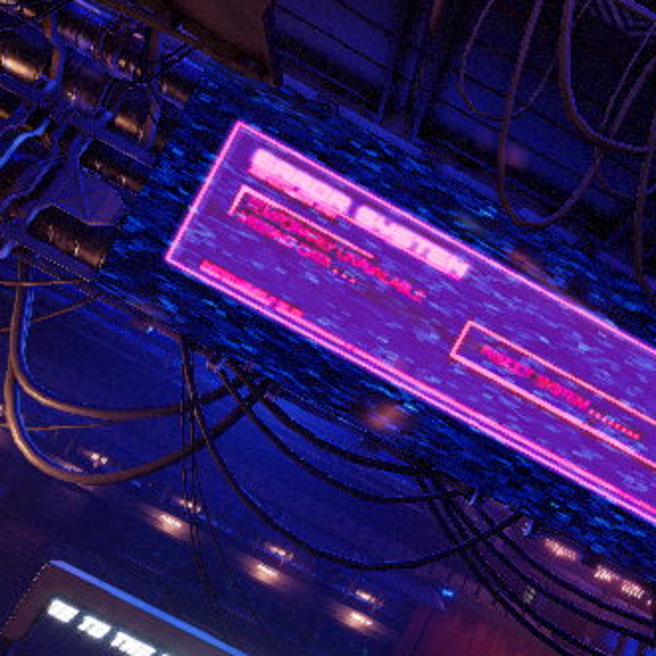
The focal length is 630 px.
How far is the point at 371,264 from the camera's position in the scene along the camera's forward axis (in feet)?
34.1

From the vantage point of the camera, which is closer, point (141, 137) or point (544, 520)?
point (544, 520)

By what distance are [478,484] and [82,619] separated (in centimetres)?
595

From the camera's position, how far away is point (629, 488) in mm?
10212

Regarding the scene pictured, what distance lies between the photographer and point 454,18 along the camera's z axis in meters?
7.27

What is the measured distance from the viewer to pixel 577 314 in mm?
9942

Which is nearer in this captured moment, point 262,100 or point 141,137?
point 262,100

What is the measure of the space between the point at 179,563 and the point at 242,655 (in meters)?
25.3

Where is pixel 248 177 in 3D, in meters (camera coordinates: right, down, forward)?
(-1.20, -2.47, 10.54)

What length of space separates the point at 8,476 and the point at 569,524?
29986 mm

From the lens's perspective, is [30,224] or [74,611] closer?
[74,611]

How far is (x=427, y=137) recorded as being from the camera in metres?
10.1

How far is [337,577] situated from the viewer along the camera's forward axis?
107 ft

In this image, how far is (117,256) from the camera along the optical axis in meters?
11.1

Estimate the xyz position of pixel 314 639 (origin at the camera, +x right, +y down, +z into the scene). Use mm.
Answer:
(-294, 14938, 32772)

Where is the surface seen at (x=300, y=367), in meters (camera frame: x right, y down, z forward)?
(-0.36, 0.62, 10.86)

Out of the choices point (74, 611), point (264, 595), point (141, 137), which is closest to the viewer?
point (74, 611)

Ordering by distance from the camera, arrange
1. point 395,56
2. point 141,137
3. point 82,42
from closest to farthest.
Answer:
point 395,56 → point 82,42 → point 141,137

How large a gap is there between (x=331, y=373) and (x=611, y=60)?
644 cm

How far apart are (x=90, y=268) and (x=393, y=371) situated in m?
5.26

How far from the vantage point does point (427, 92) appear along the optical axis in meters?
8.83

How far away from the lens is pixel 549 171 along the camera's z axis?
950 centimetres

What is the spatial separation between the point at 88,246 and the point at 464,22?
7.61 metres
